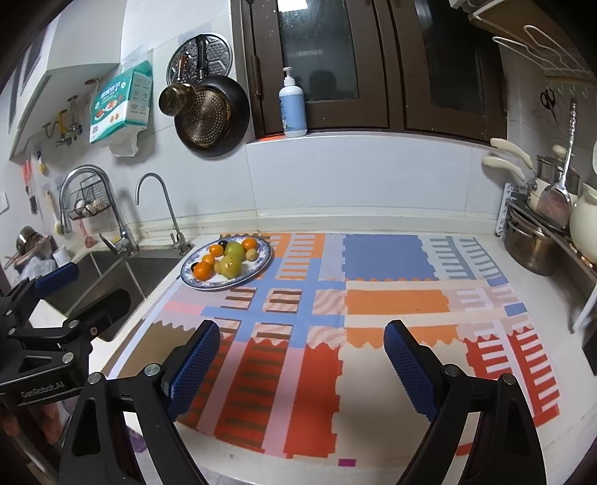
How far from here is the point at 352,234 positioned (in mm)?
578

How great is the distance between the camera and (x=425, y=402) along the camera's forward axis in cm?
6.1

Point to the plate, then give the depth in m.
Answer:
(261, 267), 0.465 m

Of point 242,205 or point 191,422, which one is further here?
point 242,205

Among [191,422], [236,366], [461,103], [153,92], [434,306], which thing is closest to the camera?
[191,422]

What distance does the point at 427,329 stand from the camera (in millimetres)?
303

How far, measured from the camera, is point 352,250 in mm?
515

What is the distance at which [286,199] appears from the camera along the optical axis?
0.598 metres

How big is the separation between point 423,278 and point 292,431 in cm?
35.4

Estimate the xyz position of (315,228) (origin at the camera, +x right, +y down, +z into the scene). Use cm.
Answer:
(3.6, -7.6, 61.3)

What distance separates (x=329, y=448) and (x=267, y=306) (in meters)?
0.254

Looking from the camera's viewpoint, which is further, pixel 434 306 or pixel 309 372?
pixel 434 306

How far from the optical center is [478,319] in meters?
0.293

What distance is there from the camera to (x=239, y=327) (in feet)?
1.153

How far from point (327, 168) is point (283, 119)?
16.8cm

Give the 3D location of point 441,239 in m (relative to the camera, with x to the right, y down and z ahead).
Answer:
(0.356, -0.043, 0.507)

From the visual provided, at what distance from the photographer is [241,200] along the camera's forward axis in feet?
2.033

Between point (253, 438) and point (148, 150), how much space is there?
791 mm
